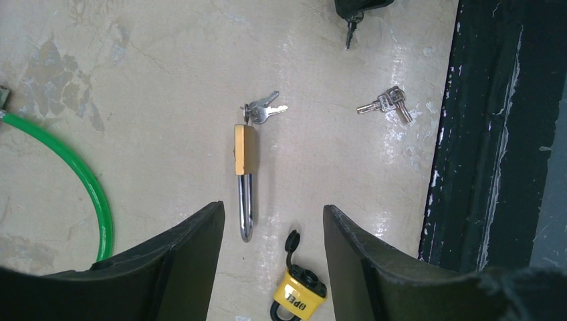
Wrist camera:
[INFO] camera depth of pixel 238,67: 12.1 inches
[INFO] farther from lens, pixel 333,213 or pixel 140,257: Pixel 333,213
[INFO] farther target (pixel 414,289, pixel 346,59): Pixel 346,59
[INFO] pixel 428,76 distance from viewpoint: 11.8 inches
